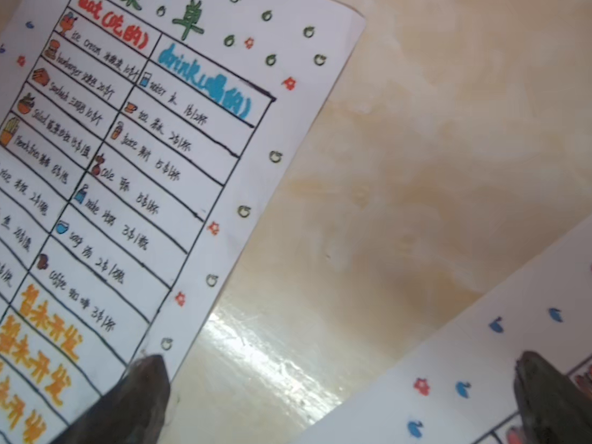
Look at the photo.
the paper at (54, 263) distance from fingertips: 7.4 in
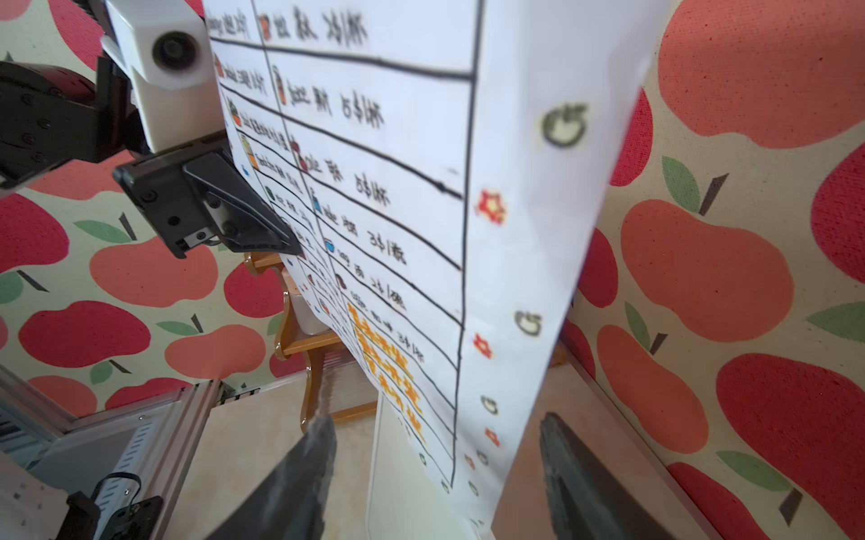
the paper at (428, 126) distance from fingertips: 3.3 in
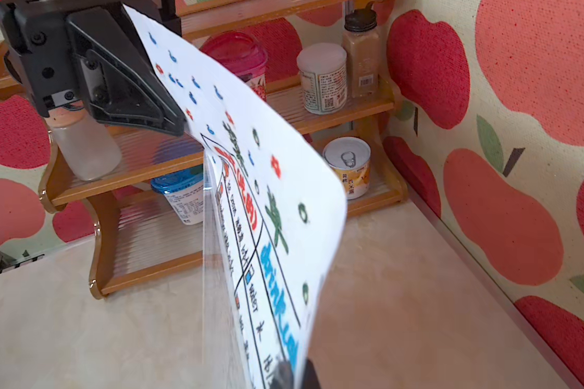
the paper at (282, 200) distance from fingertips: 1.8 in
